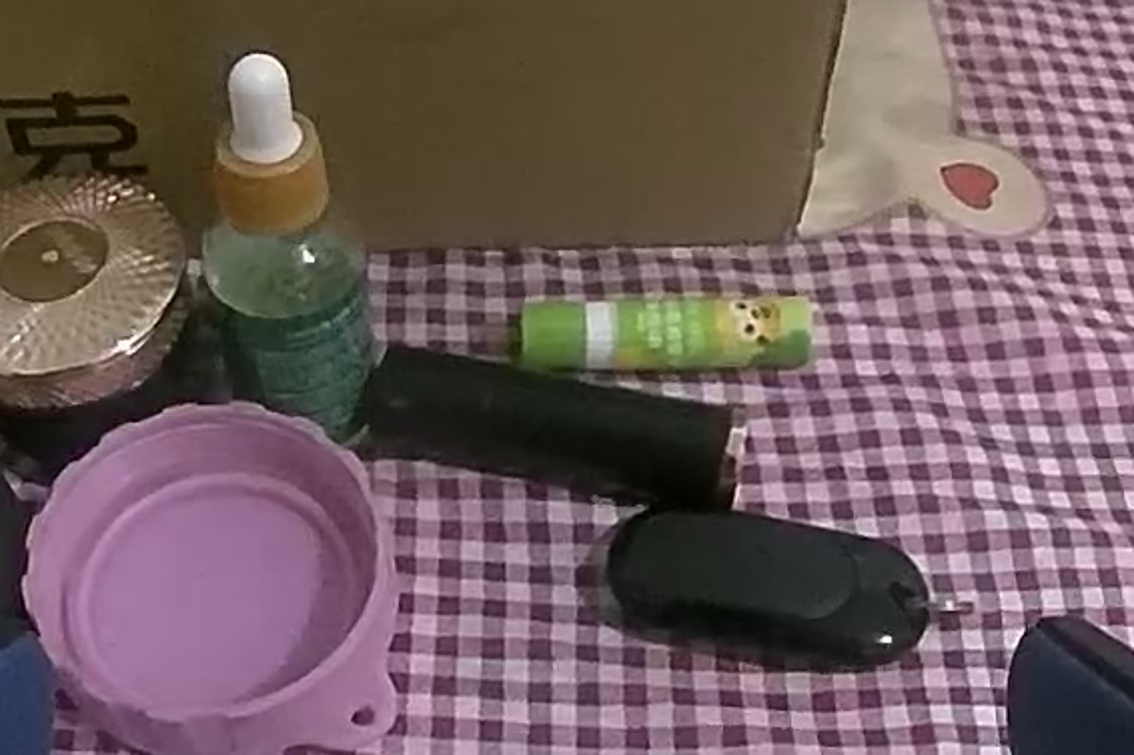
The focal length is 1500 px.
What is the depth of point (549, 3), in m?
0.305
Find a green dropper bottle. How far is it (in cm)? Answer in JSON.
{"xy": [277, 275], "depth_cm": 28.5}
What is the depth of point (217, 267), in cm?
28.8
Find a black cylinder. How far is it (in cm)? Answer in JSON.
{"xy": [559, 449], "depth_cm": 30.9}
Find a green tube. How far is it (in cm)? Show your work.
Position in the image: (670, 337)
Opposite edges: (513, 335), (818, 335)
Span in pixels = 818 − 513 = 305 px
True span ≈ 6.8 cm
Distance = focal length × true span ÷ span in pixels = 1500 × 6.8 ÷ 305 = 33.4 cm
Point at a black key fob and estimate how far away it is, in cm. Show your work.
Position in the image: (760, 595)
Opposite edges: (605, 559), (932, 621)
Span in pixels = √((932 − 605)² + (621 − 559)²) = 333 px
True span ≈ 6.7 cm
Distance = focal length × true span ÷ span in pixels = 1500 × 6.7 ÷ 333 = 30.2 cm
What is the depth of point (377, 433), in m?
0.317
